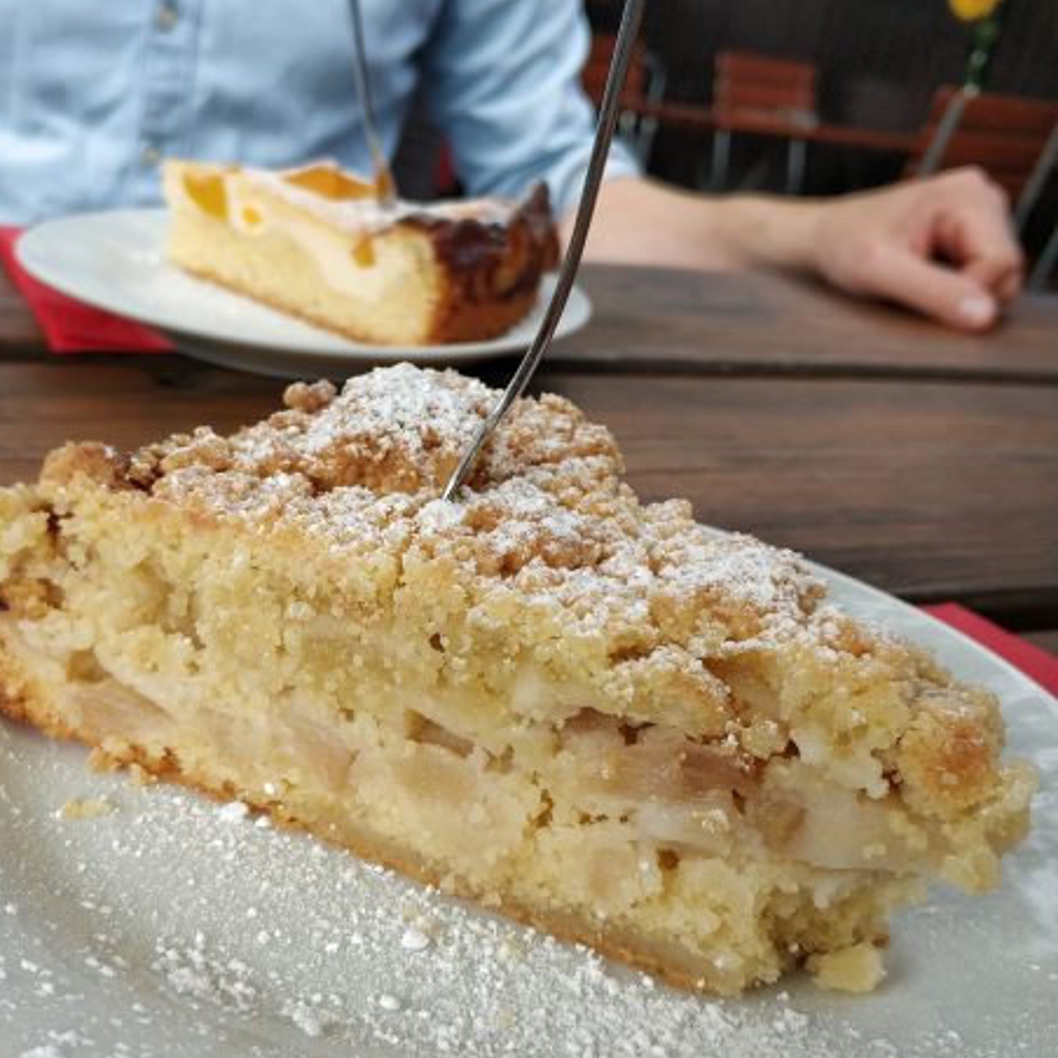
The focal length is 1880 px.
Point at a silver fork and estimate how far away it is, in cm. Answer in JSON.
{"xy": [359, 33], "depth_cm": 64.3}
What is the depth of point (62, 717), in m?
0.41
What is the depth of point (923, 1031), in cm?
35.6
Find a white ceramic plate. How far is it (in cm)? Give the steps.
Pixel: (228, 317)
Edges: (17, 251), (574, 331)
Span in the image = √((574 - 17)² + (331 - 251)²) = 563 px
Actual span ≈ 17.5 cm
Depth = focal length · actual span / span in the image = 1880 · 17.5 / 563 = 58.4 cm
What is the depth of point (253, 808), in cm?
40.6
